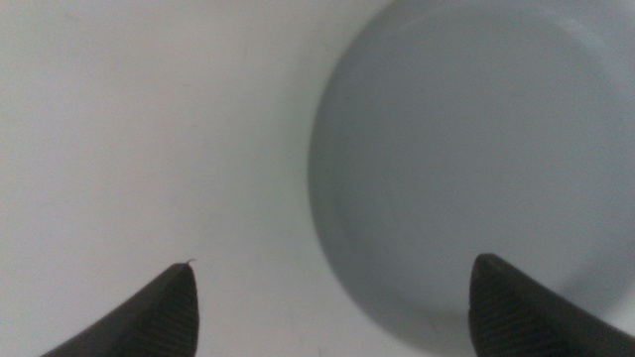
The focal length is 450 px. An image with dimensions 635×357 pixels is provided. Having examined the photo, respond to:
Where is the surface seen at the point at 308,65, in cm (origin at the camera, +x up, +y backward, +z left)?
(5.2, -20.3, 0.6)

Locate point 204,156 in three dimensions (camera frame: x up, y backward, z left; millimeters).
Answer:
(11, -202, 53)

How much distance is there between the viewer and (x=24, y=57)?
0.616ft

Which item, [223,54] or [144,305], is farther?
[223,54]

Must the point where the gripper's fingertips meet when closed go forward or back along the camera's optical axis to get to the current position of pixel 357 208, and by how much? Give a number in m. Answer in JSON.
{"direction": "forward", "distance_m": 0.092}

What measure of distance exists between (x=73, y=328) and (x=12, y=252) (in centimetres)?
4.2

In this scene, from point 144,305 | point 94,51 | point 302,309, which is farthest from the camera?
point 302,309

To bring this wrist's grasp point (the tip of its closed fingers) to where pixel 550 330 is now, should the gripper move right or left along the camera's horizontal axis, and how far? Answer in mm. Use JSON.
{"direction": "right", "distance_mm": 37}

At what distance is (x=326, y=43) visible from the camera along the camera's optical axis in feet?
0.667

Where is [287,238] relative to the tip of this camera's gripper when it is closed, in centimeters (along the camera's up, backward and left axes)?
(0.1, -9.1, 2.0)

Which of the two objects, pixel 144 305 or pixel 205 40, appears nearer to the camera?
pixel 144 305

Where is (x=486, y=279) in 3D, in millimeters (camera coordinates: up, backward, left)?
(-23, -105, -38)

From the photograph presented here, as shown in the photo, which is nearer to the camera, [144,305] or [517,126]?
[144,305]

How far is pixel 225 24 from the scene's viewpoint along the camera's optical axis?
0.197 meters

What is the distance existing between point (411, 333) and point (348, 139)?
0.101 m

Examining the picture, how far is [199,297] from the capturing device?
205 mm

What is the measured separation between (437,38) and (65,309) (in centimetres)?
20.7

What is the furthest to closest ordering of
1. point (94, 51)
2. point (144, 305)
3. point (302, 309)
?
point (302, 309) → point (94, 51) → point (144, 305)

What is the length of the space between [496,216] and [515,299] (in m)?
0.138

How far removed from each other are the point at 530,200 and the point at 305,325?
127 millimetres

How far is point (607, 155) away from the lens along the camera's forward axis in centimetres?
23.0

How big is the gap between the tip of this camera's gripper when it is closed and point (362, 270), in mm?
97

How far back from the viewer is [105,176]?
197mm

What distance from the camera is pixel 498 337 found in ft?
0.332

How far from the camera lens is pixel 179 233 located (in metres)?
0.203

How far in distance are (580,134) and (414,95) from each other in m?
0.089

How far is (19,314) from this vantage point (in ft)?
0.641
